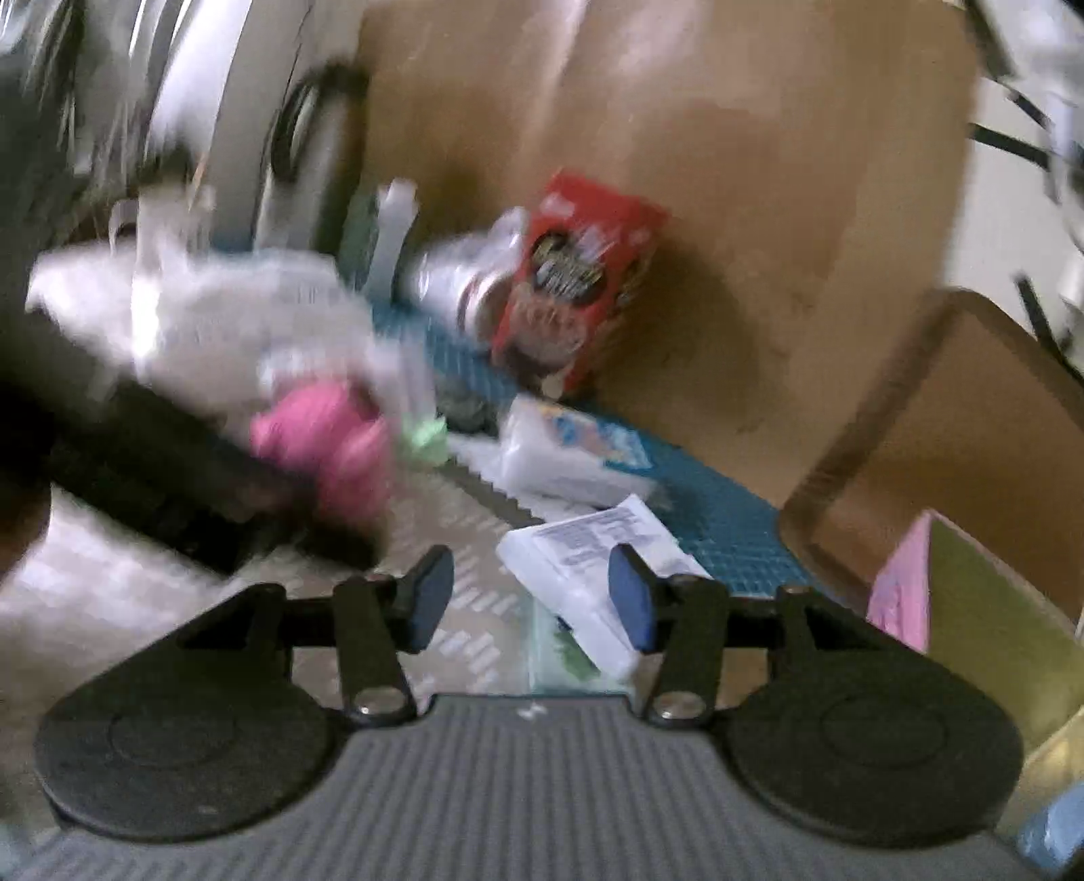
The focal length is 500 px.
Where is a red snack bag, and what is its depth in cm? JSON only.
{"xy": [593, 236], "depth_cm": 36.0}
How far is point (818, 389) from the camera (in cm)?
39.9
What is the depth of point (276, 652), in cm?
6.6
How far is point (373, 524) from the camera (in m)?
0.217
